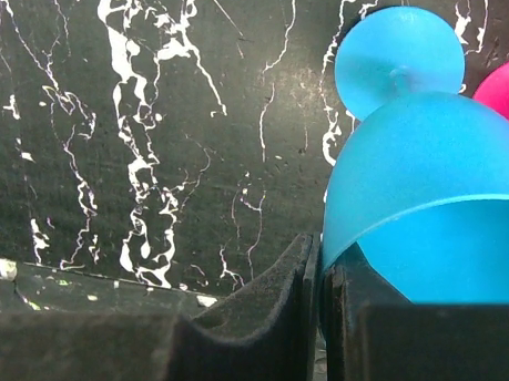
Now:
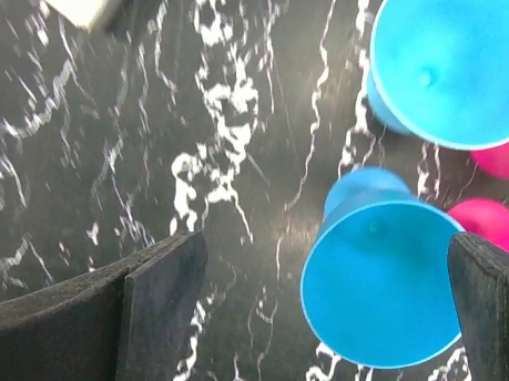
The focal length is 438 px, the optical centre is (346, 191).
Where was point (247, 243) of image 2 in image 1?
[220, 115]
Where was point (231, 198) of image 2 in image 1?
[189, 55]
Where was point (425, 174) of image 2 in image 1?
[465, 19]
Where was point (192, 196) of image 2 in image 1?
[134, 52]
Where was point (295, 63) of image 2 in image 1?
out of view
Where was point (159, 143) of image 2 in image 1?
out of view
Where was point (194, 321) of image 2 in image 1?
[165, 211]
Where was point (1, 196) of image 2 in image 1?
out of view
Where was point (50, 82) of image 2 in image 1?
out of view
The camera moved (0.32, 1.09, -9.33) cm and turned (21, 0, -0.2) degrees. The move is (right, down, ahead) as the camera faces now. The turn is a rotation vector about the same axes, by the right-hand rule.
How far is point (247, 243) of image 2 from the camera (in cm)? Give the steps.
In image 1: (220, 115)
Lens distortion: small
Corrected for the turn = (220, 115) rotated by (-21, 0, 0.2) degrees = (219, 277)
Disparity in y = 277 - 243 = 34 px
Pixels from centre = 277 - 191 = 86 px
Depth = (focal length * move down - pixels from centre * move ahead) / disparity = (438 * 1.09 - 86 * (-9.33)) / 34 = (477.42 - (-802.38)) / 34 = 1279.8 / 34 = 37.6 cm
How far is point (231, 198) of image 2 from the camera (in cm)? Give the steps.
In image 1: (189, 55)
Lens distortion: small
Corrected for the turn = (189, 55) rotated by (-21, 0, 0.2) degrees = (196, 219)
Disparity in x = 196 - 231 = -35 px
Pixels from centre = 196 - 346 = -150 px
Depth = (focal length * move right - pixels from centre * move ahead) / disparity = (438 * 0.32 - (-150) * (-9.33)) / (-35) = (140.16 - 1399.5) / (-35) = -1259.34 / (-35) = 36.0 cm
